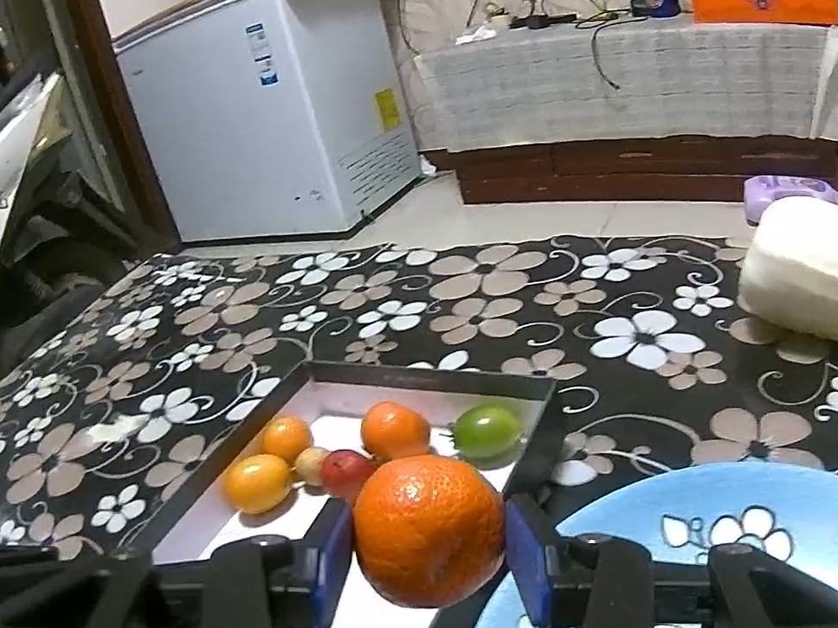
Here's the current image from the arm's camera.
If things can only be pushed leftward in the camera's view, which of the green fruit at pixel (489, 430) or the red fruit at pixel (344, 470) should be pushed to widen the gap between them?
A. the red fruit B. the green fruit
A
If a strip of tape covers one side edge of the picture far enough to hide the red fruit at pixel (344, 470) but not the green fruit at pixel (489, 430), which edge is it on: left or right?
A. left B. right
A
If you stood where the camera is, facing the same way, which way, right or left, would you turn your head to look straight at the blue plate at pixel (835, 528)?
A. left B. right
B
